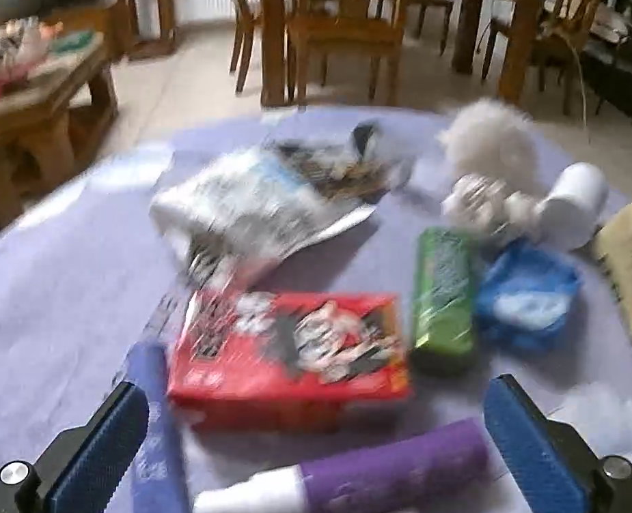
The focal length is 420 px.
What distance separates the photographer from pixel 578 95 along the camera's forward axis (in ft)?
8.59

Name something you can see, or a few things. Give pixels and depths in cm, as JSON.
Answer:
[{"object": "pale tiled floor", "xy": [188, 83], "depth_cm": 232.0}]

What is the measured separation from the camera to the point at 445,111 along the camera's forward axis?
215.0 centimetres

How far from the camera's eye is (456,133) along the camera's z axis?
257 millimetres

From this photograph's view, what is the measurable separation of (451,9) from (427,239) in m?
3.46

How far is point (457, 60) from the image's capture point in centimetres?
265.9

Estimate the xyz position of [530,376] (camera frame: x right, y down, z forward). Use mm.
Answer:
(104, 58, 180)

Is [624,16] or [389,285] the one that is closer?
[389,285]

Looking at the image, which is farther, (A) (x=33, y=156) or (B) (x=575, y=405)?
(A) (x=33, y=156)

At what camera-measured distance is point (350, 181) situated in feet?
0.89

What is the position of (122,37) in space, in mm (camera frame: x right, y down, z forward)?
(-1454, -1666, 2641)

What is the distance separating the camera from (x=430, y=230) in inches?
9.06

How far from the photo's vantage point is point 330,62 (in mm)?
2518

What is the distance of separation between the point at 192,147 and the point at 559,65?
3143 mm

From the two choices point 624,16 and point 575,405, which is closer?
point 575,405

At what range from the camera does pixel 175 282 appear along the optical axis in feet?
0.73

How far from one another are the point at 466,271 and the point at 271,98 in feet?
6.58

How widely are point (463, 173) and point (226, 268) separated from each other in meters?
0.15
